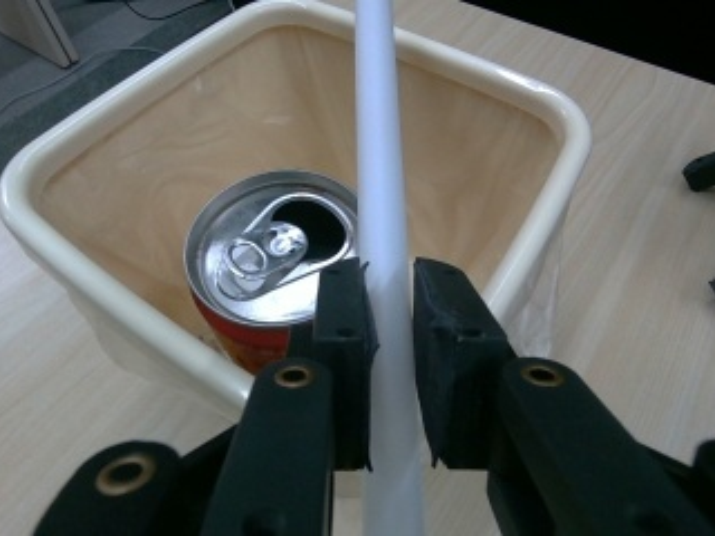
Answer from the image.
What depth does the camera see the tube at (383, 168) at?
(1) 12.1cm
(2) 17.5cm
=> 1
Which object lies further away from the lens, the red drink can at (269, 262) or the point at (81, 61)?
(1) the point at (81, 61)
(2) the red drink can at (269, 262)
=> 1
quick check: the point at (231, 32) or the point at (660, 380) closer to cam?
(1) the point at (660, 380)
(2) the point at (231, 32)
=> 2
which one closer to camera, the point at (640, 273) or the point at (173, 257)?
(1) the point at (640, 273)
(2) the point at (173, 257)
=> 2
Compute the depth of the point at (564, 206) in camera coordinates.
(1) 28.1cm
(2) 15.6cm
=> 2
How far does the tube at (383, 168) sit from the point at (41, 336)?
(1) 26.8cm
(2) 12.7cm
(3) 6.0cm
=> 1
What's the distance to the point at (41, 336) from the camera position?
(1) 7.3cm
(2) 28.9cm
(3) 14.5cm
=> 2
What distance separates the red drink can at (269, 262) from the point at (231, 32)?
(1) 8.4cm
(2) 28.9cm
(3) 12.7cm
(4) 19.1cm
=> 3
